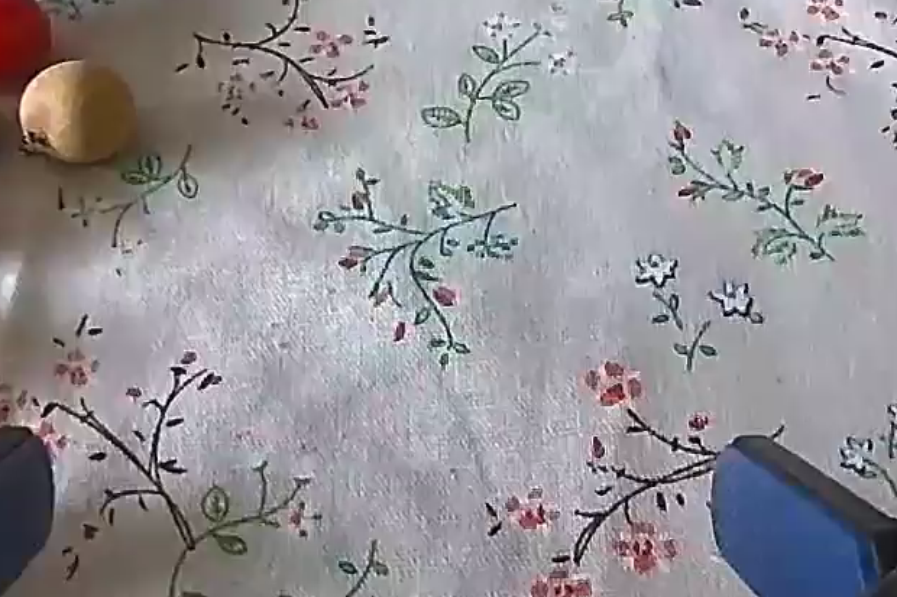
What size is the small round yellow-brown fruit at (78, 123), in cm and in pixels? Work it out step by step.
Physical size ≈ 2.6 cm
Endpoints: (71, 60), (83, 162)
Size in the image = √((83 - 71)² + (162 - 60)²) = 103 px
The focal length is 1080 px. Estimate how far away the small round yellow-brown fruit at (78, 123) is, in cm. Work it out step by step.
Depth = focal length × physical size / size in the image = 1080 × 2.6 / 103 = 27.3 cm
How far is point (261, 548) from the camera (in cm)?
20.9
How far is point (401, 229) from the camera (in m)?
0.256
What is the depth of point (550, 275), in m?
0.242
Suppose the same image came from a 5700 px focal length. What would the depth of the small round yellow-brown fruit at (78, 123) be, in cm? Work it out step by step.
Depth = focal length × physical size / size in the image = 5700 × 2.6 / 103 = 143.9 cm
